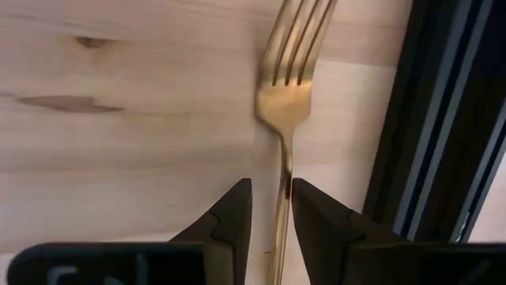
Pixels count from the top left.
If the gold fork at pixel [288, 87] and the black rail at pixel [443, 119] were accidentally swapped, on which side of the black rail at pixel [443, 119] would the gold fork at pixel [288, 87] then be, right or left? Answer in JSON.
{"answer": "right"}
Which way would a fan aimed from the black rail at pixel [443, 119] at the gold fork at pixel [288, 87] push the air, right or left as seen by the camera? Answer in JSON.
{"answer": "left"}
